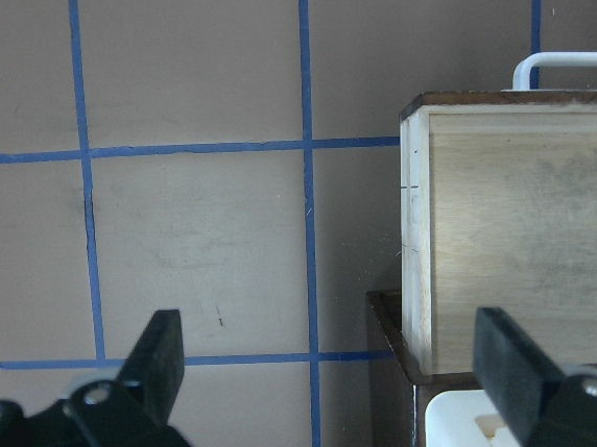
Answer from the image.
- Would the gripper have to move left or right to meet the handle at (554, 58)?
- right
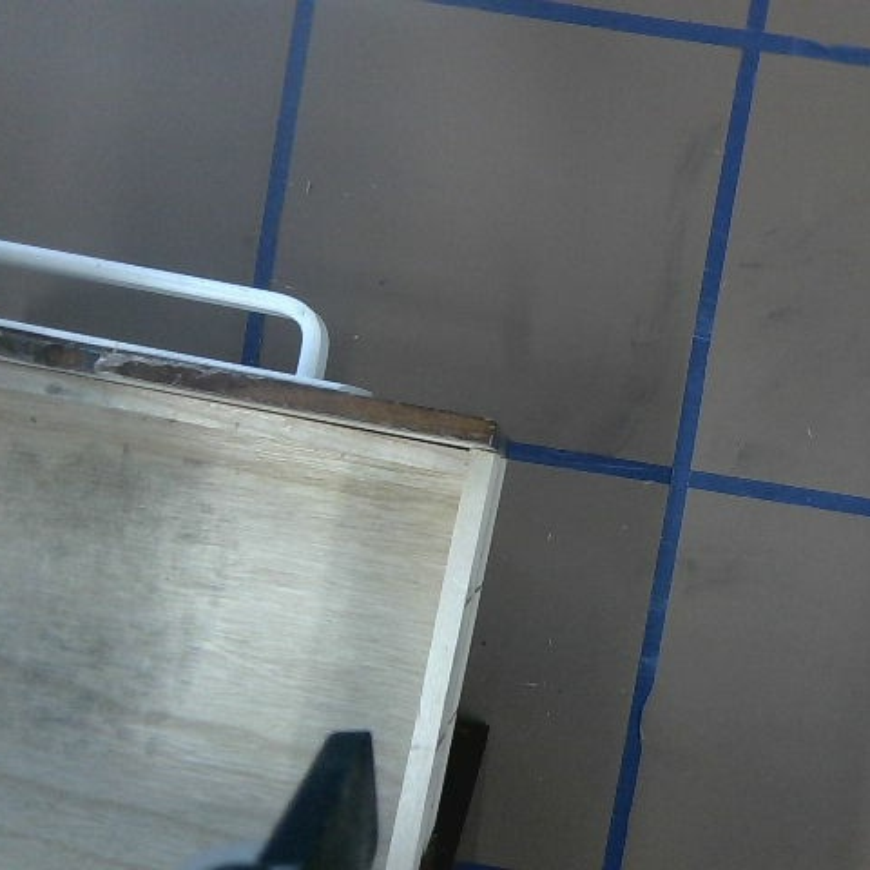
- Would the gripper have to move left or right to meet the handle at (0, 252)?
- left
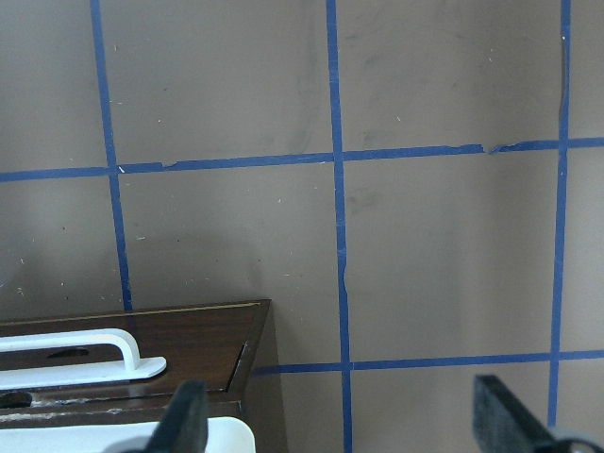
- Would the gripper have to move left or right to meet the handle at (135, 367)?
- left
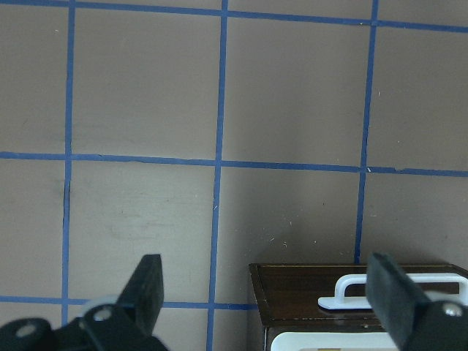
- Would the gripper have to move left or right to meet the handle at (340, 301)?
- right
